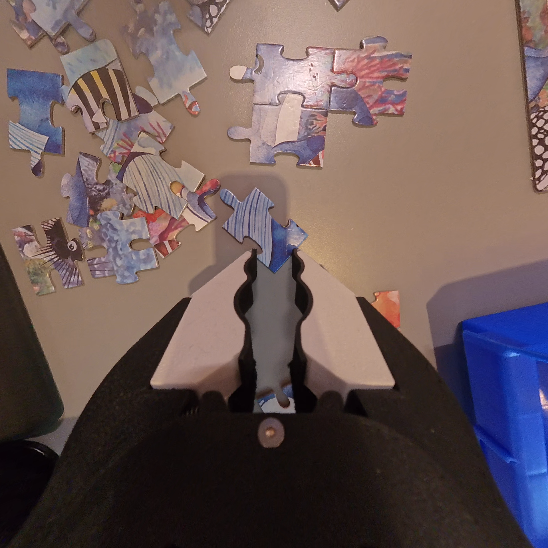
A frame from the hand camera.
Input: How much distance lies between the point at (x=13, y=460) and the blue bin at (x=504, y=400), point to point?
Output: roughly 31.5 centimeters
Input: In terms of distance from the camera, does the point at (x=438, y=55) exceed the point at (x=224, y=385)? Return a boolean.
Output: true
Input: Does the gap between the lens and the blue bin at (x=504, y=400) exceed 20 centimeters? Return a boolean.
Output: false
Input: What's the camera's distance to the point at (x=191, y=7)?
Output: roughly 13.7 centimeters
